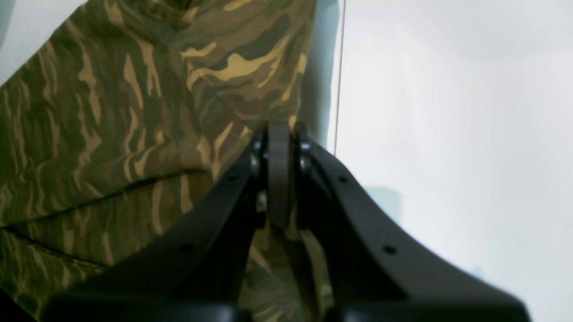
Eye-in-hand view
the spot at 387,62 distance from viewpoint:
0.169 meters
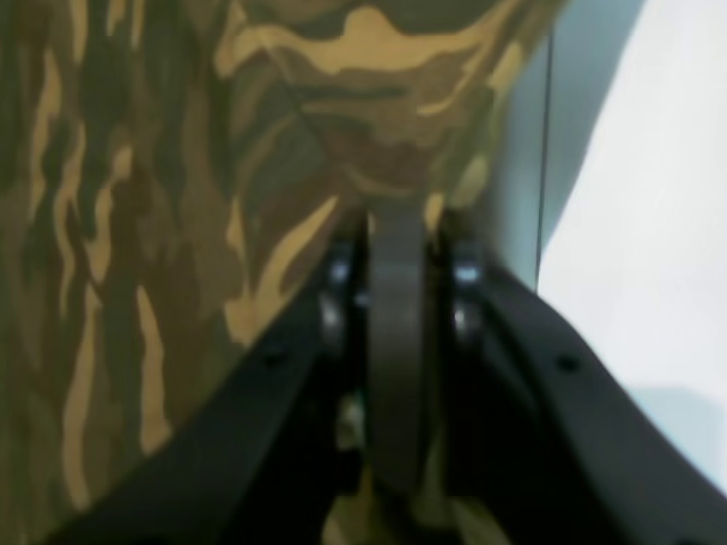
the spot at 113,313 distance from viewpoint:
0.238 meters
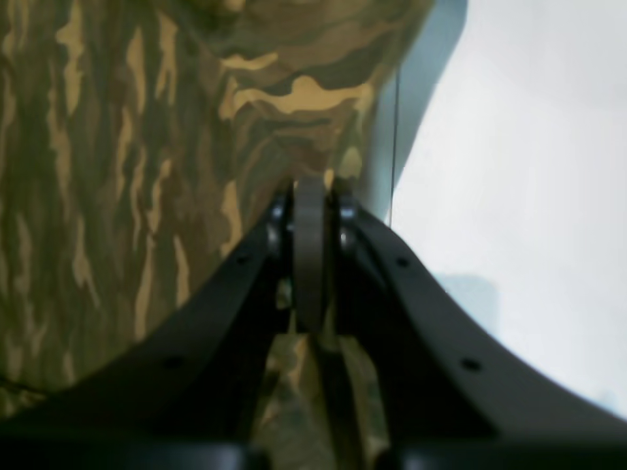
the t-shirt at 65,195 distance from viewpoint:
0.262 meters
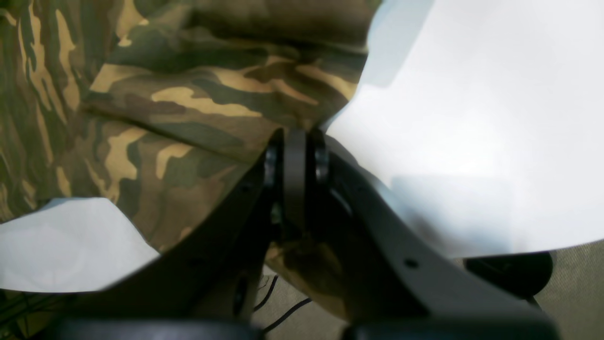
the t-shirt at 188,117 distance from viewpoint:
0.128 meters
